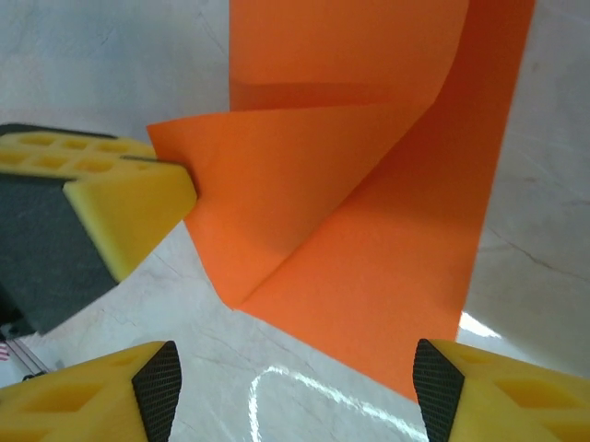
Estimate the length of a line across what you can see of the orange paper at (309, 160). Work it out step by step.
Actual size: about 10.6 cm
Edge pixels: (156, 125), (486, 202)
Size in the image = sqrt((486 - 156)^2 + (202 - 125)^2) = 339 px
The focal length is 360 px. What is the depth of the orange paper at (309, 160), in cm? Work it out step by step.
Depth = focal length * actual size / size in the image = 360 * 10.6 / 339 = 11.3 cm
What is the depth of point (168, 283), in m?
0.209
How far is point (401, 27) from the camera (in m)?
0.094
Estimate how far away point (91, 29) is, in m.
0.194
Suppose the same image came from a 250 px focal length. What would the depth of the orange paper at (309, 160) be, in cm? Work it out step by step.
Depth = focal length * actual size / size in the image = 250 * 10.6 / 339 = 7.8 cm
